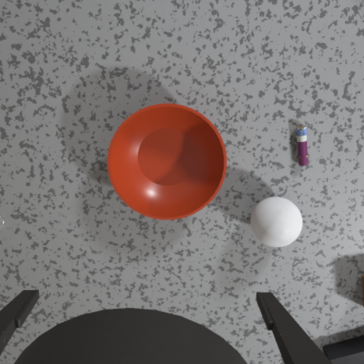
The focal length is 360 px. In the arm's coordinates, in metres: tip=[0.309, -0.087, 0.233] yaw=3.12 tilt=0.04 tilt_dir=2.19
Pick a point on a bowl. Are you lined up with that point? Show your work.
Bowl: at (167, 161)
Spot straight below the gripper: (157, 160)
Gap right in the image ≈ 0.011 m
Gap up in the image ≈ -0.001 m
Image right, in the arm's axes = (cos(yaw), sin(yaw)) = (cos(3.12), sin(3.12)) = (-1.000, 0.022)
Image up, in the arm's axes = (-sin(yaw), cos(yaw)) = (-0.022, -1.000)
Move = gap right * image right + gap up * image up = 0.011 * (-1.000, 0.022) + (-0.001) * (-0.022, -1.000) = (-0.011, 0.001) m
Target = tip + move = (0.309, -0.087) + (-0.011, 0.001) = (0.298, -0.086) m
Length of the move = sqrt((-0.011)^2 + 0.001^2) = 0.011 m
Lined up (within 0.02 m)? 0.011 < 0.02, so yes
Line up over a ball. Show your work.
Ball: at (276, 221)
Spot straight below the gripper: (157, 160)
Gap right in the image ≈ 0.126 m
Gap up in the image ≈ -0.053 m
Image right, in the arm's axes = (cos(yaw), sin(yaw)) = (cos(3.12), sin(3.12)) = (-1.000, 0.022)
Image up, in the arm's axes = (-sin(yaw), cos(yaw)) = (-0.022, -1.000)
Move = gap right * image right + gap up * image up = 0.126 * (-1.000, 0.022) + (-0.053) * (-0.022, -1.000) = (-0.125, 0.056) m
Target = tip + move = (0.309, -0.087) + (-0.125, 0.056) = (0.184, -0.031) m
Length of the move = sqrt((-0.125)^2 + 0.056^2) = 0.137 m
Lined up to begin with (within 0.02 m)? 0.137 >= 0.02, so no
